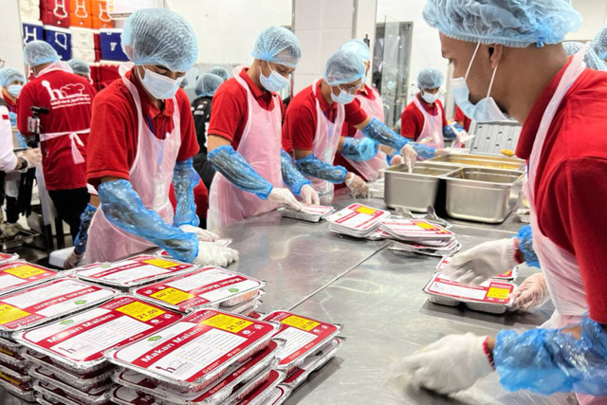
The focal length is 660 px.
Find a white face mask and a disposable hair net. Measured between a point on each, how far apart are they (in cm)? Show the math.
White face mask: at (481, 106), depth: about 135.9 cm
Disposable hair net: at (159, 39), depth: about 187.4 cm
Difference across the image: about 81.9 cm
Depth difference = 187.4 - 135.9 = 51.5 cm
Distance = sqrt(difference across the image^2 + depth difference^2) = sqrt(81.9^2 + 51.5^2) = 96.7 cm
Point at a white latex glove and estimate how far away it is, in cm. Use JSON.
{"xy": [444, 365], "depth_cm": 126.6}
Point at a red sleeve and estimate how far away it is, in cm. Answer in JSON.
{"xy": [110, 139], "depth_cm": 183.7}
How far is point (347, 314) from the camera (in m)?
1.588
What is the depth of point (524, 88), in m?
1.275
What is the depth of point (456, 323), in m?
1.553
